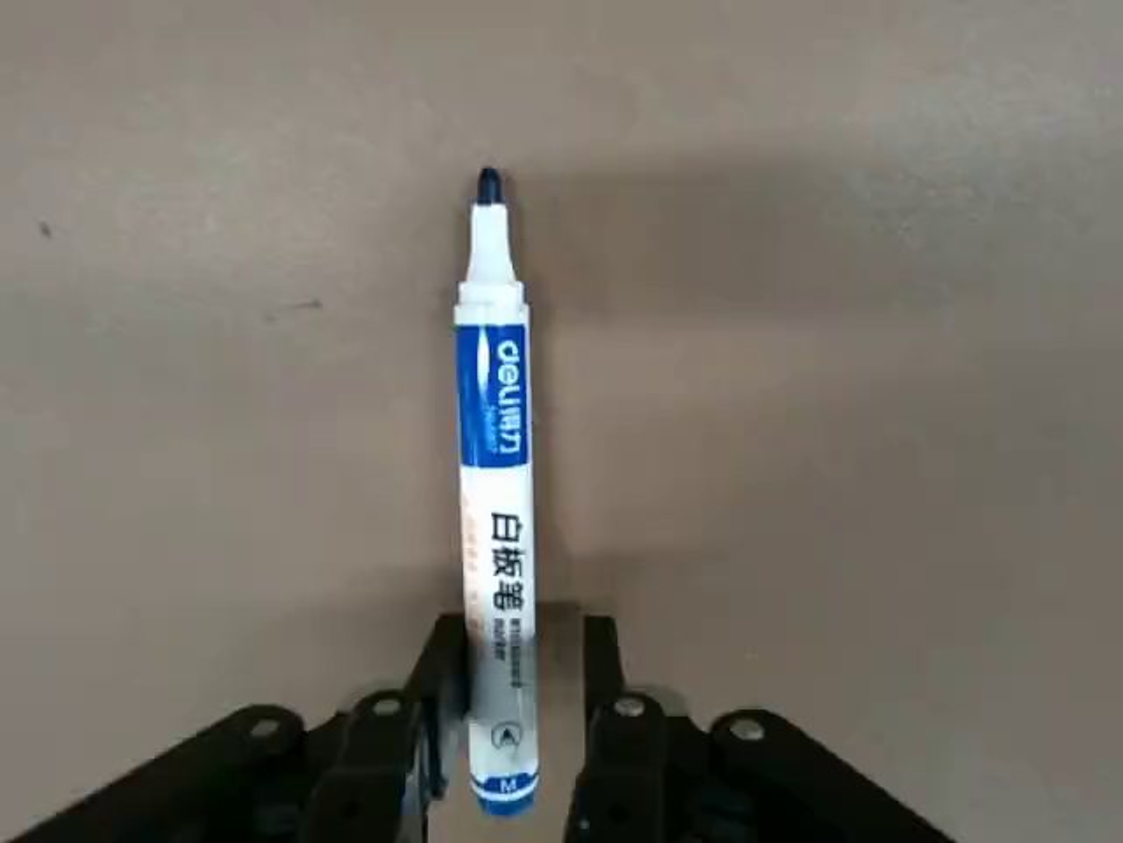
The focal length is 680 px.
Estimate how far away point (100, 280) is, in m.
0.14
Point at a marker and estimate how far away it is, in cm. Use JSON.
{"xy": [493, 315], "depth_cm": 12.7}
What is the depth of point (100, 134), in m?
0.13
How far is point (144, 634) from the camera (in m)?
0.16
